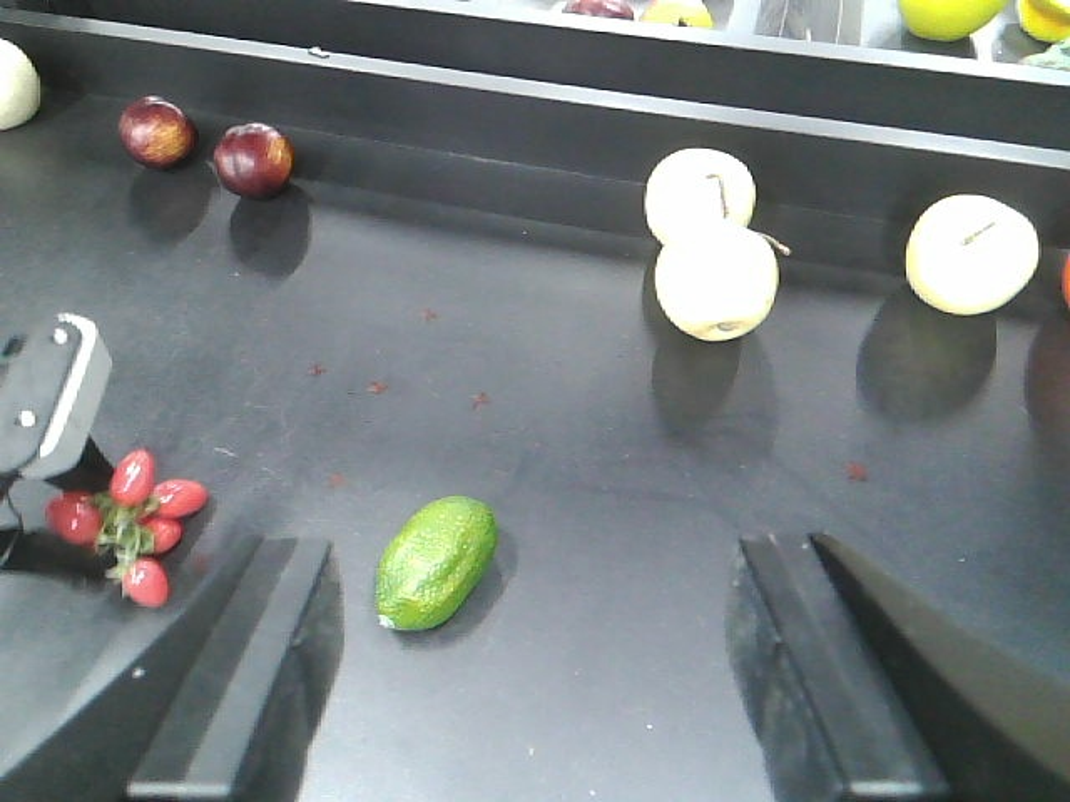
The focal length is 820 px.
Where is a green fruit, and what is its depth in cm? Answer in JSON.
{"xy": [440, 555], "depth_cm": 44.3}
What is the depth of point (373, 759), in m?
0.42
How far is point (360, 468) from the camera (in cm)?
53.6
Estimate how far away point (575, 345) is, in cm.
60.8
